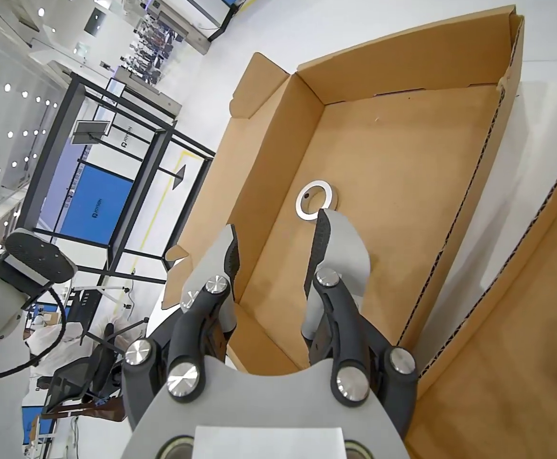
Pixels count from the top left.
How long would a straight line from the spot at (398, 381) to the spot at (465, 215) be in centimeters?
Approximately 16.1 cm

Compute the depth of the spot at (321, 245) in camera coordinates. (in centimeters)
Approximately 10.2 cm

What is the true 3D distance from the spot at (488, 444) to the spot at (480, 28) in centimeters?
Approximately 27.1 cm

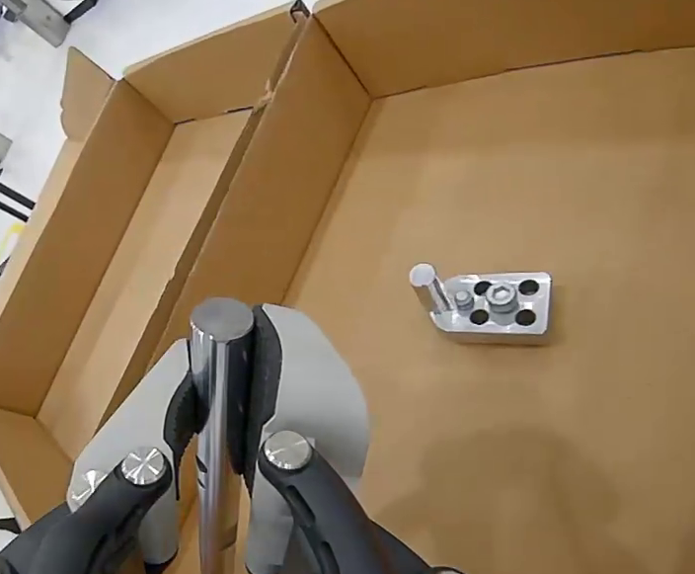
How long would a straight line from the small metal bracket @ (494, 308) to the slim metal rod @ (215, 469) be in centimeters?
Approximately 12.1 cm

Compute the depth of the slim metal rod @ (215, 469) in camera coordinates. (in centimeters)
Approximately 10.9 cm

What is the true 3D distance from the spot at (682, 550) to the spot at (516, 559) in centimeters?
Approximately 4.5 cm

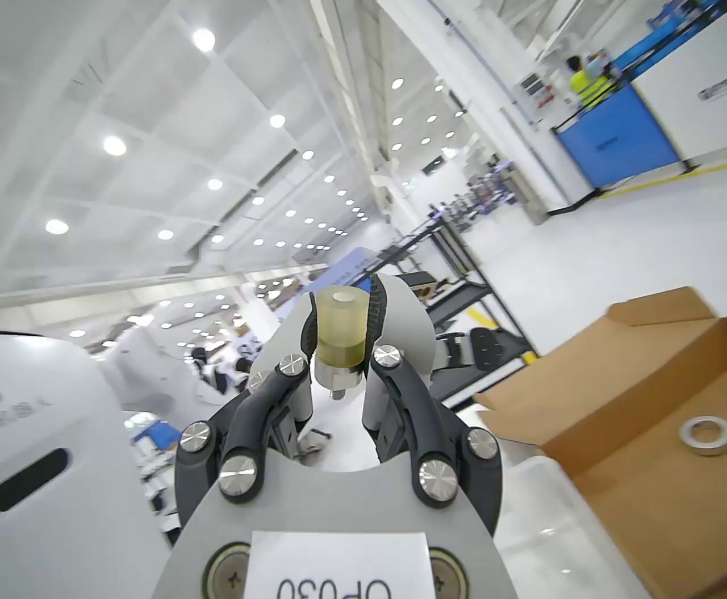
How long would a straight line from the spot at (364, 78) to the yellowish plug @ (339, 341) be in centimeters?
Approximately 463.1 cm

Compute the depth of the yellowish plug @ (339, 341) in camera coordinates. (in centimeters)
Approximately 11.7 cm

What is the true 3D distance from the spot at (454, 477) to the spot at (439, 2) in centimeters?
Approximately 377.9 cm

